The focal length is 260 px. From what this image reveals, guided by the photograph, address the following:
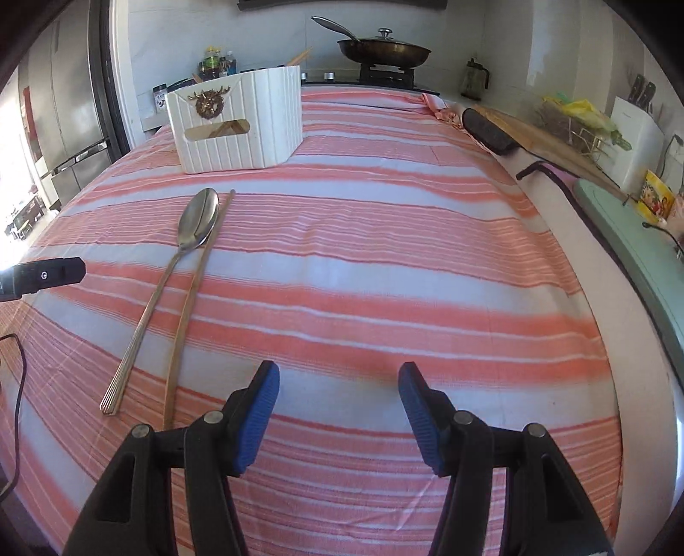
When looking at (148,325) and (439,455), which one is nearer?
(439,455)

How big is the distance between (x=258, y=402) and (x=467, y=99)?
1158mm

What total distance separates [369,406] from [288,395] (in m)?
0.039

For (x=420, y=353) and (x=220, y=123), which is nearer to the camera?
(x=420, y=353)

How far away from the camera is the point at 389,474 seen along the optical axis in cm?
9.4

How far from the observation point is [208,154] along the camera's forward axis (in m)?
0.266

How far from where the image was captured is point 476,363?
12.7 centimetres

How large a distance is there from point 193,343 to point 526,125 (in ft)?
1.917

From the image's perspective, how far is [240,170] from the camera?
28.2 cm

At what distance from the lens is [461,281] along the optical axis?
0.542 ft

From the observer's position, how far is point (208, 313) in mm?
149

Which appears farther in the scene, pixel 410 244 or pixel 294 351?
pixel 410 244

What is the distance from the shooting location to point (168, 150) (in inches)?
14.85

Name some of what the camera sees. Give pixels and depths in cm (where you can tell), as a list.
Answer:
- knife block [637, 137]
- lidded pan [383, 49]
- cutting board [543, 141]
- metal spoon [197, 222]: 19.1 cm
- pale green tray [641, 257]
- white ribbed utensil holder [240, 124]: 23.5 cm

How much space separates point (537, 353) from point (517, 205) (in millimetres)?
196

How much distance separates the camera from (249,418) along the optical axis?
76 millimetres

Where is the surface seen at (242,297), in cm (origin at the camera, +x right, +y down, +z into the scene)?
(-6.0, 0.1, 15.8)

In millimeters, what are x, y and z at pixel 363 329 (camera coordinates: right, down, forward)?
(14, 19, 144)
